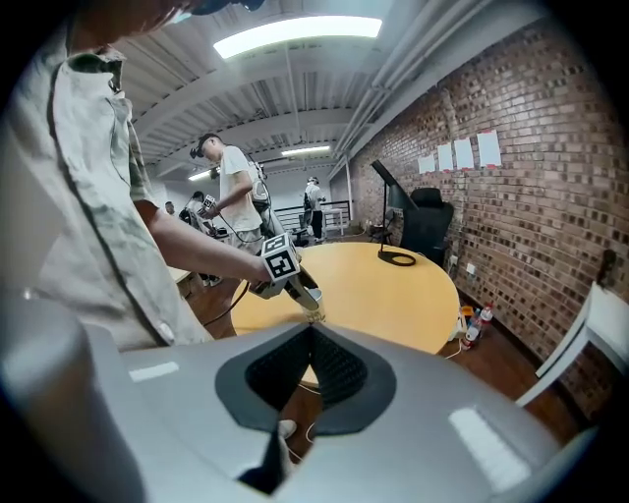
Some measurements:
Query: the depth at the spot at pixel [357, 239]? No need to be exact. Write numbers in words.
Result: Three hundred sixty-three centimetres
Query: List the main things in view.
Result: People, round table, grippers, black chair, white chair, desk lamp, brick wall, papers, ceiling lights
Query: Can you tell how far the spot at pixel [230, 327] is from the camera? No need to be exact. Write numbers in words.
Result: One hundred thirty-eight centimetres
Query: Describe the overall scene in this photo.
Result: A fisheye view shows an indoor workspace with a brick wall, a ribbed ceiling and a round yellowish table. A person in a light shirt stands close by on the left, with a gripper bearing a black-and-white marker reaching over the table. Other people stand in the background, and the camera's own gripper fills the bottom of the view.
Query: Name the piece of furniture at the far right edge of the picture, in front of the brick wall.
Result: A white chair
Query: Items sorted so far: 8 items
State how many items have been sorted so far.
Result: 8 items
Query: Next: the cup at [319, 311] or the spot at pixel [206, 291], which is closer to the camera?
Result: The cup at [319, 311]
